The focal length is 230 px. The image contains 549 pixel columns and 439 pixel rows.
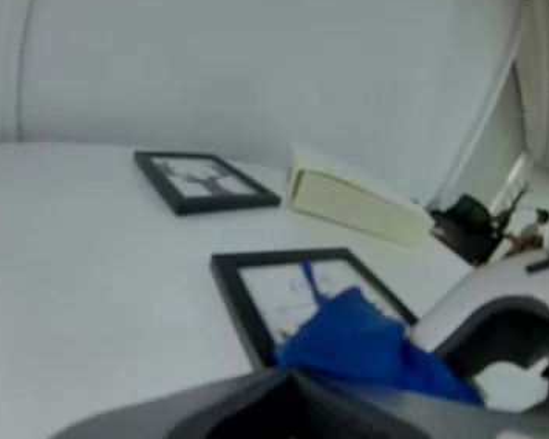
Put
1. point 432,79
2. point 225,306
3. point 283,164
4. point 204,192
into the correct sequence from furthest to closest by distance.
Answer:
1. point 432,79
2. point 283,164
3. point 204,192
4. point 225,306

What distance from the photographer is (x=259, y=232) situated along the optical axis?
0.831ft

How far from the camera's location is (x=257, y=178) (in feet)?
1.44

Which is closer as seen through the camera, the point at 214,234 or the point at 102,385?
the point at 102,385

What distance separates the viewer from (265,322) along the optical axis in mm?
136

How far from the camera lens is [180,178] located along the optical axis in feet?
1.01

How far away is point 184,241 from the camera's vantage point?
201 millimetres

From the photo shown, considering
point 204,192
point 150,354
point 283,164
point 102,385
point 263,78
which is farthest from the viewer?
point 283,164

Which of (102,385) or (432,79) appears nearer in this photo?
(102,385)

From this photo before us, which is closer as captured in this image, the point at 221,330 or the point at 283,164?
the point at 221,330

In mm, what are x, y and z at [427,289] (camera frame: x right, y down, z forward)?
(193, 85, 250)

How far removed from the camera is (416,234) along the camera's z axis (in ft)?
1.16

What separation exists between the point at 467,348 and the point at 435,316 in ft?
0.07

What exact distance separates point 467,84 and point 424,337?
4.818 ft

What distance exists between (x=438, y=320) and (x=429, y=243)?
42.1 cm

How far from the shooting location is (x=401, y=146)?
880 millimetres

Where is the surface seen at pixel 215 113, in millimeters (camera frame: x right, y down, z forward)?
(-137, -249, 528)

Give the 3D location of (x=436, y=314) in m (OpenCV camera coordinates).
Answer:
(0.080, 0.045, 0.093)

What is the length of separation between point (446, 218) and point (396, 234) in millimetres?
1286

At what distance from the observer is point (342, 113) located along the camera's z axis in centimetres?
67.7

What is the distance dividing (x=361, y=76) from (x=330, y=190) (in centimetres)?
53.4

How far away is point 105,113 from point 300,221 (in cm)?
46.7

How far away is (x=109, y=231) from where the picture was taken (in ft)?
0.60
